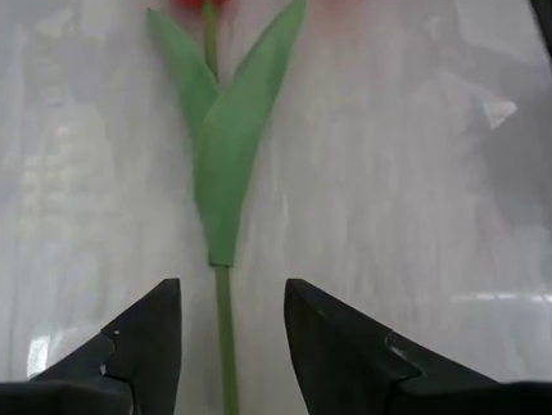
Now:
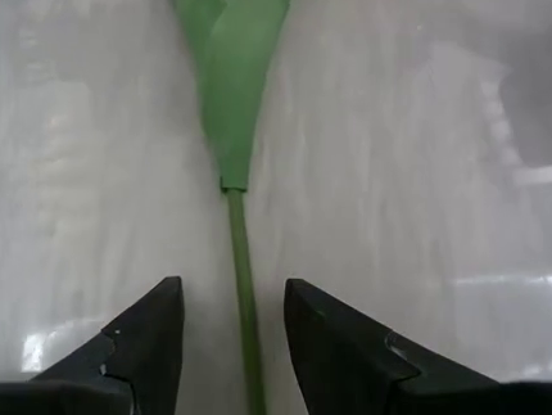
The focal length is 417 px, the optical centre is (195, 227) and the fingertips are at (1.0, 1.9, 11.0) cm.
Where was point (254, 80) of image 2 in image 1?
[244, 160]
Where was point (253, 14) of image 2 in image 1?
[245, 102]
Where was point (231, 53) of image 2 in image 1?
[220, 141]
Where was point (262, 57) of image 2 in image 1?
[252, 141]
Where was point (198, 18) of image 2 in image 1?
[194, 97]
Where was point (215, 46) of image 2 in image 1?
[209, 130]
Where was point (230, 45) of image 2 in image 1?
[223, 133]
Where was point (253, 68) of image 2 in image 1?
[242, 153]
